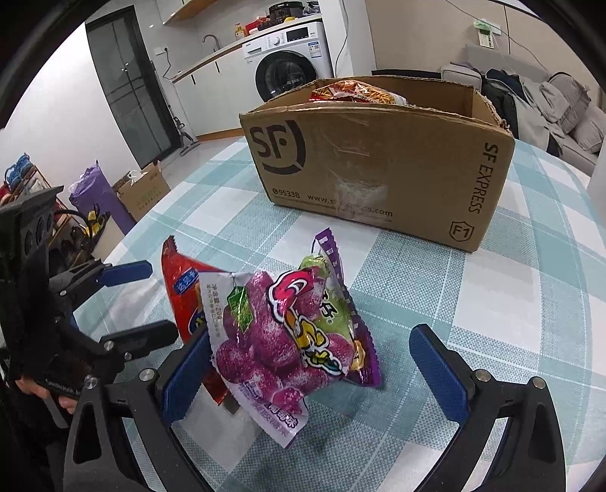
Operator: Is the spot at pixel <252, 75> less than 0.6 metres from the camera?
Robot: No.
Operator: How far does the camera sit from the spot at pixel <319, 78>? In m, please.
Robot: Depth: 1.155 metres.
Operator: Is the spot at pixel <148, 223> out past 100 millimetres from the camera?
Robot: Yes.
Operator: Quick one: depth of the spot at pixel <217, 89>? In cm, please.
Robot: That's 159.8 centimetres.
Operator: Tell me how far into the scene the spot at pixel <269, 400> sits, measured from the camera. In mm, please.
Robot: Somewhere near 80 millimetres.
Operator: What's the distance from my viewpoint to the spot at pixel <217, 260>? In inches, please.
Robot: Looks like 7.7 inches.
